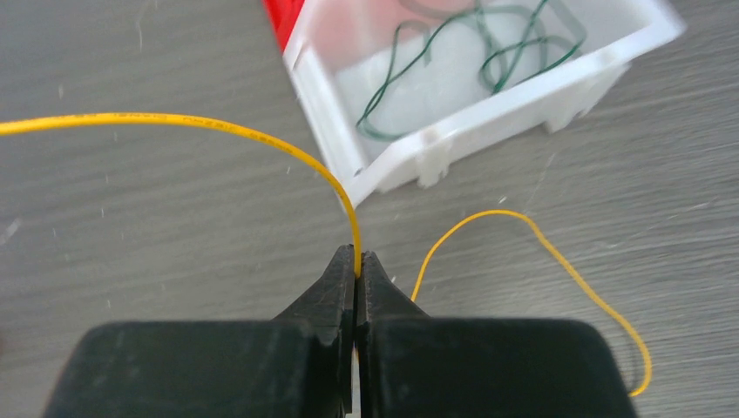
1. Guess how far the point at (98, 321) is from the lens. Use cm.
27.0 centimetres
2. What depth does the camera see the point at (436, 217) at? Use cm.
24.8 centimetres
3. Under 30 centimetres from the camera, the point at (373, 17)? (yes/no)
yes
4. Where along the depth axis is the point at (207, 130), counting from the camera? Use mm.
289 millimetres
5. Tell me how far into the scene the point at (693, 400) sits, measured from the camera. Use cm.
20.5 centimetres
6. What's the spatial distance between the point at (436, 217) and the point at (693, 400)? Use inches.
6.8 inches
